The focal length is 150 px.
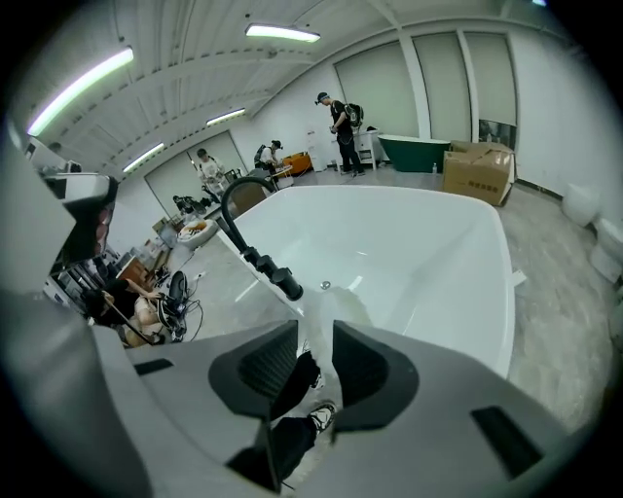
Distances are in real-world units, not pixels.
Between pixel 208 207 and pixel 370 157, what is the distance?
5.40 m

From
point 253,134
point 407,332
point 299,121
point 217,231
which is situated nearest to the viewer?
point 407,332

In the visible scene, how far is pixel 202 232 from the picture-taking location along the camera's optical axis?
2.52 m

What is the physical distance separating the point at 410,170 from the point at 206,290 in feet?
11.26

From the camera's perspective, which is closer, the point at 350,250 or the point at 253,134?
the point at 350,250

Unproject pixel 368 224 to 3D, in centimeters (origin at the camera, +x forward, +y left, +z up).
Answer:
(84.3, -31.5, 15.9)

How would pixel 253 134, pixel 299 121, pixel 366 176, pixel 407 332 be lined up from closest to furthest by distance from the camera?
1. pixel 407 332
2. pixel 366 176
3. pixel 299 121
4. pixel 253 134

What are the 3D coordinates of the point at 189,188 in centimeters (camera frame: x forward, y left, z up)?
(394.3, 440.9, 218.3)

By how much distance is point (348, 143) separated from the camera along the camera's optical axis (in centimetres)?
247.4

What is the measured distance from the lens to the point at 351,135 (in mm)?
2375

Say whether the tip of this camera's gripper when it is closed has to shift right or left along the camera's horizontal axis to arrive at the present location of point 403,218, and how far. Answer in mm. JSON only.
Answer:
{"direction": "right", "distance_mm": 454}

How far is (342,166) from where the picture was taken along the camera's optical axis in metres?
3.23

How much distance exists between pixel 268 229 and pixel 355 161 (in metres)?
2.50

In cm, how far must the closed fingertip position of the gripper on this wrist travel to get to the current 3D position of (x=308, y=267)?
97.2

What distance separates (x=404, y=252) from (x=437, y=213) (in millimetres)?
282

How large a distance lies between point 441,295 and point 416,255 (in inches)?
9.74

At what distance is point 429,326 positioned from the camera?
19.70 inches

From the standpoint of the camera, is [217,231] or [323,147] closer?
[217,231]

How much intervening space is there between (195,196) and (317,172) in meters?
4.38

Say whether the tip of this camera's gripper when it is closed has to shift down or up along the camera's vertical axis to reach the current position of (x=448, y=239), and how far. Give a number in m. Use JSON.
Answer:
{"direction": "up", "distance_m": 0.104}

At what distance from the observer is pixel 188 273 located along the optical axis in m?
1.85

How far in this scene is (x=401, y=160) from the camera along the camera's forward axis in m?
2.03

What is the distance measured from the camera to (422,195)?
55.9cm

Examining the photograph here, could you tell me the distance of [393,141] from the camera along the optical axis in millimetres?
1889

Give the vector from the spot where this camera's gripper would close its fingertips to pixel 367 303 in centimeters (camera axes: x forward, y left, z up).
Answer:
(63.3, -28.4, -23.4)

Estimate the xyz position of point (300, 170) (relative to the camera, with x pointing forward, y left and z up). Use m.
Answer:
(4.107, 0.471, 2.430)

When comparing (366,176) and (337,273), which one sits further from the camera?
(366,176)
